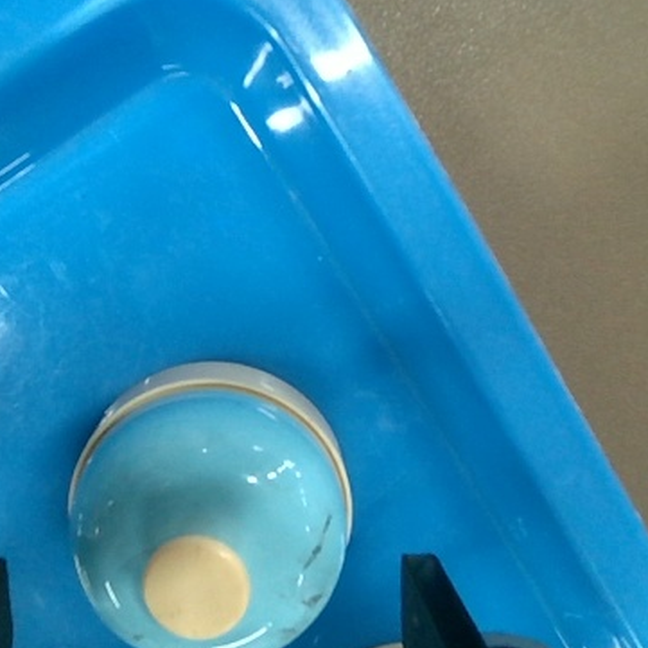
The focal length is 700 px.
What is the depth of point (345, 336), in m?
0.162
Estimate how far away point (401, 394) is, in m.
0.164
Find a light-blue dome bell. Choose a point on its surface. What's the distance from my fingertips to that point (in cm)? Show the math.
Where the fingertips would meet: pixel (204, 571), depth ~ 16.4 cm
Light-blue dome bell: pixel (210, 514), depth ~ 13.2 cm
Forward = object depth - fingertip depth = 13.2 - 16.4 = -3.2 cm
Right of the fingertips ~ 0.3 cm
Down from the fingertips ~ -2.3 cm
Straight-line distance = sqrt(forward**2 + right**2 + down**2) = sqrt((-3.2)**2 + 0.3**2 + (-2.3)**2) = 4.0 cm
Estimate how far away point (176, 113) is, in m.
0.151
